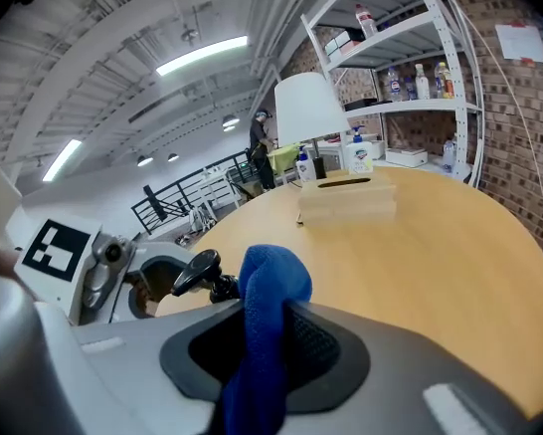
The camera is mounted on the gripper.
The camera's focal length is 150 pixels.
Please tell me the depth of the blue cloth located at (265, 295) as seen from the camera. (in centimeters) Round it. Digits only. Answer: 8
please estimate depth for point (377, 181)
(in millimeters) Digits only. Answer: 304
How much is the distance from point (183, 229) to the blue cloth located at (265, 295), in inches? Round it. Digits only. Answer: 133
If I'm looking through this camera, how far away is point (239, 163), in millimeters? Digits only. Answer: 3329
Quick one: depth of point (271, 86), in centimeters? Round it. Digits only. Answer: 321
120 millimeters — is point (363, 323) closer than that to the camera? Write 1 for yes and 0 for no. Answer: 1
